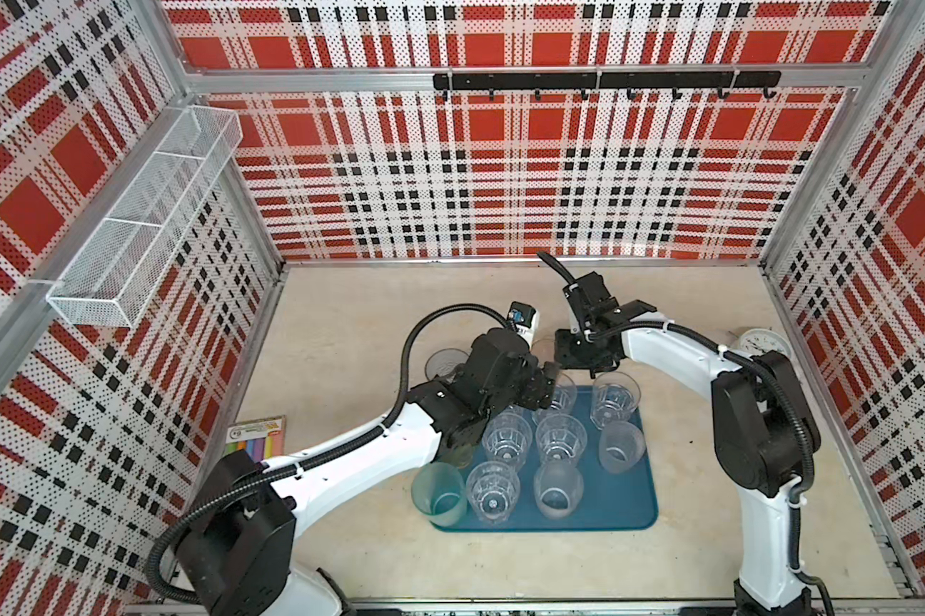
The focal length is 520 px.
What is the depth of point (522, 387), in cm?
72.6
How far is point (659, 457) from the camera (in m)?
0.911
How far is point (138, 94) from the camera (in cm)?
82.3
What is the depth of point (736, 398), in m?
0.532
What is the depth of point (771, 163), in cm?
107.4
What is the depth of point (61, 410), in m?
0.674
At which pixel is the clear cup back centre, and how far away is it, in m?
(559, 441), 0.929 m
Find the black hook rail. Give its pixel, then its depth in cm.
(537, 82), 89.3 cm
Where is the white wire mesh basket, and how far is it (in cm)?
(107, 281), 69.2 cm
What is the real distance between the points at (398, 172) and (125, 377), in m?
0.609
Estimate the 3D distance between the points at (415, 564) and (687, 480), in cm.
47.3
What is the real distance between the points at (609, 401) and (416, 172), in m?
0.607
